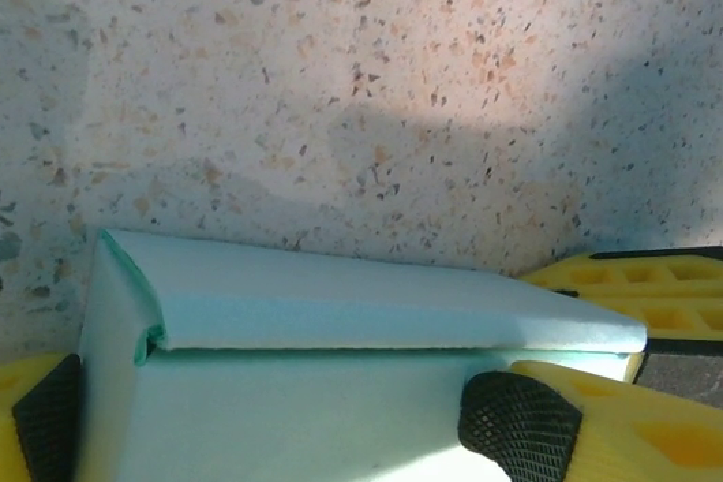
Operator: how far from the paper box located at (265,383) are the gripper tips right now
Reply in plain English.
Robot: From the end effector fingertips to the paper box located at (265,383) it is 2.1 centimeters.
